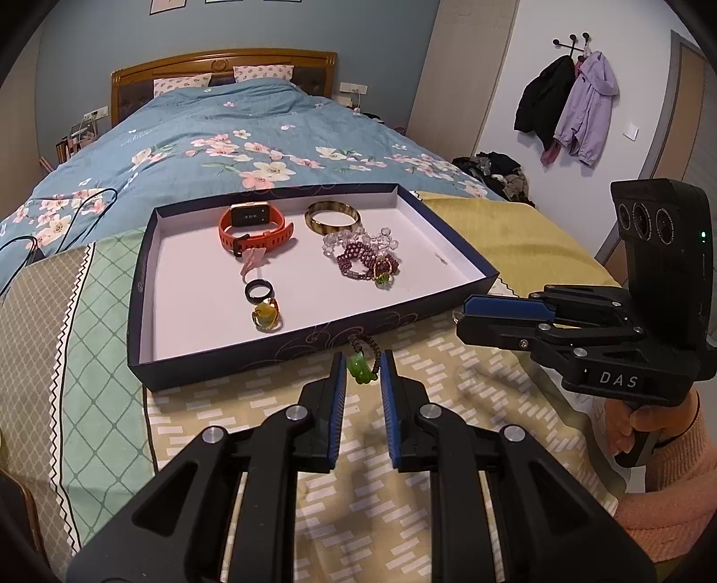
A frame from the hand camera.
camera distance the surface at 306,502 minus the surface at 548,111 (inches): -37
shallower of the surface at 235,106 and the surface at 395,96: surface at 235,106
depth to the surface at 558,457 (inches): 5
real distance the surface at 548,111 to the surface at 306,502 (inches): 71
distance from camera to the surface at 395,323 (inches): 8
